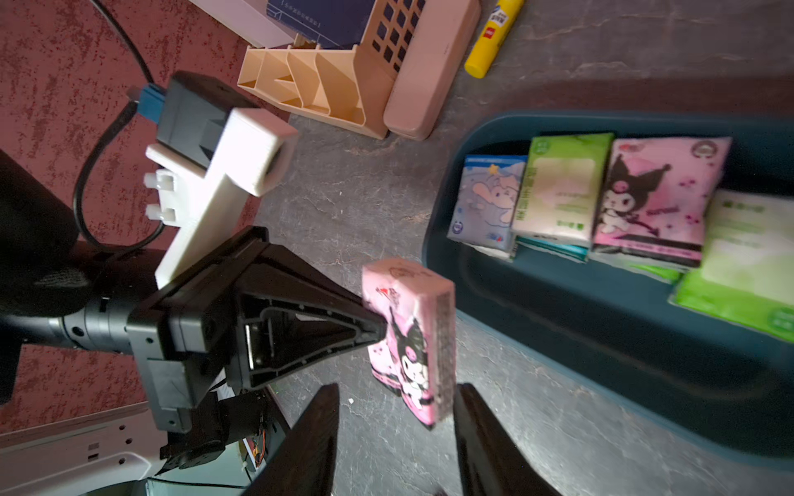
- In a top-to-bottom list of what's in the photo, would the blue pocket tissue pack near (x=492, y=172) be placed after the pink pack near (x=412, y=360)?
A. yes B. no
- B
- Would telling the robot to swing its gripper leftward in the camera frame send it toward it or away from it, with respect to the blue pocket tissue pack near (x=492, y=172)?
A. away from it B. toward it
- A
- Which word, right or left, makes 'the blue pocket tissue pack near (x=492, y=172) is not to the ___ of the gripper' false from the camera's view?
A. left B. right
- B
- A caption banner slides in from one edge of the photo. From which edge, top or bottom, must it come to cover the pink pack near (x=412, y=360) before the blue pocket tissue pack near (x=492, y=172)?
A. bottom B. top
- A
